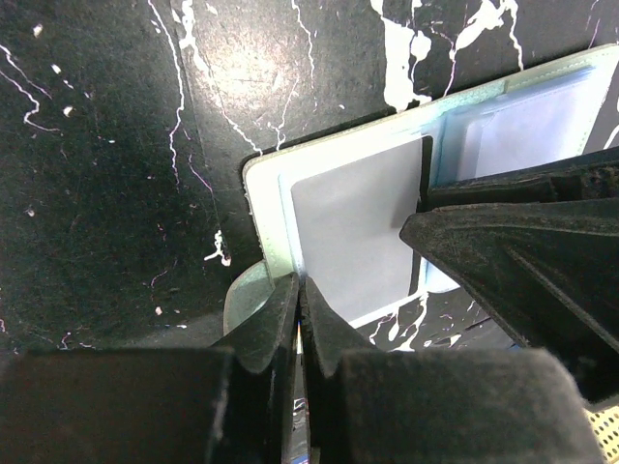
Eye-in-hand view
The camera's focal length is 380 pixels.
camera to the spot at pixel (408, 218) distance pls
The spot at pixel (408, 218) sits about 14.0 cm away.
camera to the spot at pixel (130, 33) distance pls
The spot at pixel (130, 33) sits about 8.4 cm away.
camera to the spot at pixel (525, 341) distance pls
The spot at pixel (525, 341) sits about 12.2 cm away.
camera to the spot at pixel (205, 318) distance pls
The spot at pixel (205, 318) sits about 14.5 cm away.
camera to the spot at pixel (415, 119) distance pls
The spot at pixel (415, 119) sits about 12.9 cm away.
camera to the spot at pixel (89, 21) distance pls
The spot at pixel (89, 21) sits about 8.0 cm away.
